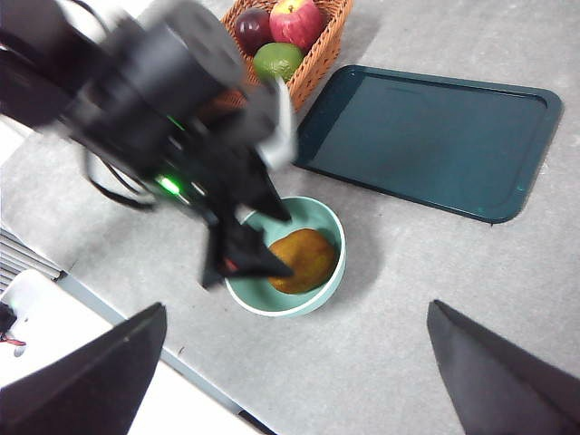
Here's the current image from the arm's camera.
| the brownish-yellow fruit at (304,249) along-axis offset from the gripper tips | 23.9 centimetres |
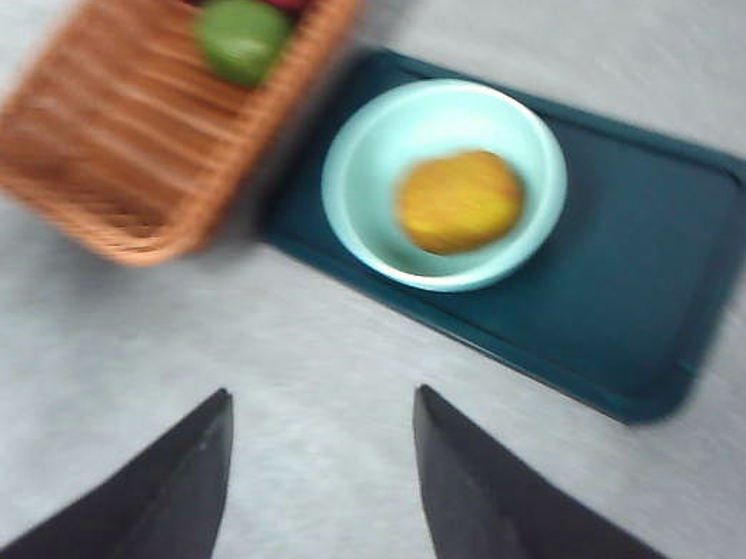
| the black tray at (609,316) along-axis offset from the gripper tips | 20.7 centimetres |
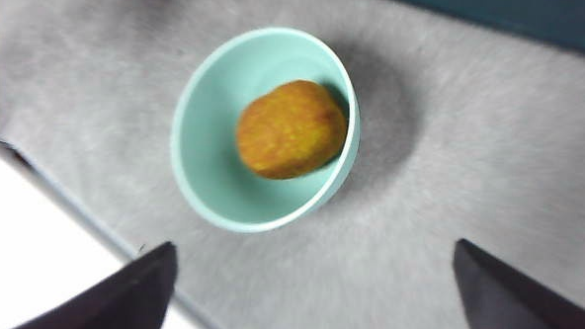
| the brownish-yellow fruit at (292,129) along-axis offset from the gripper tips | 14.3 centimetres |
